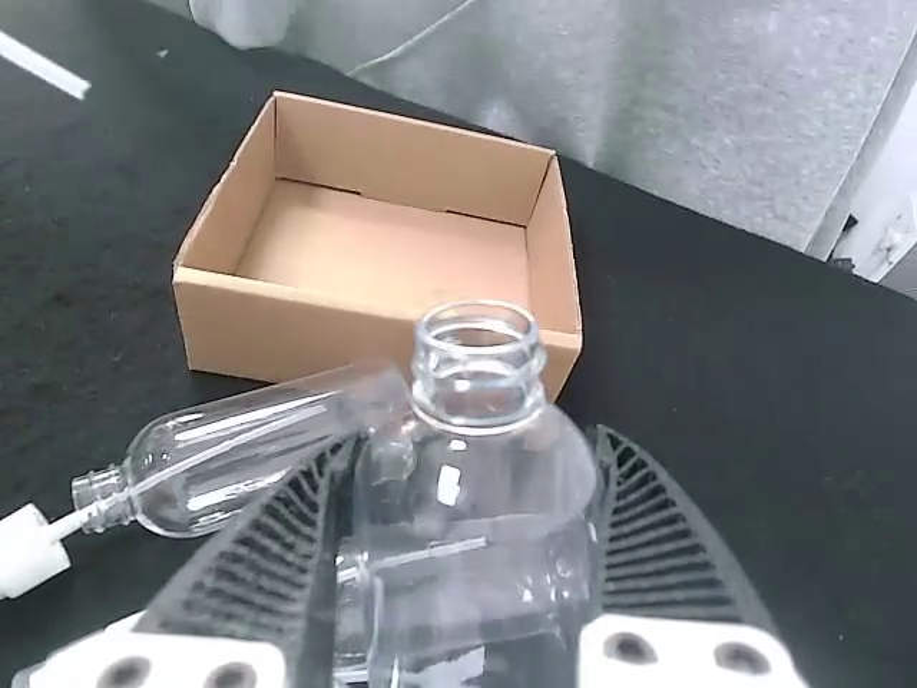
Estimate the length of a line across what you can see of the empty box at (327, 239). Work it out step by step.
True size ≈ 15.6 cm
Endpoints: (190, 231), (571, 255)
Apparent size = √((571 − 190)² + (255 − 231)²) = 382 px
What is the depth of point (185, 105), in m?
0.388
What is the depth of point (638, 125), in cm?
41.2
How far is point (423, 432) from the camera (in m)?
0.108
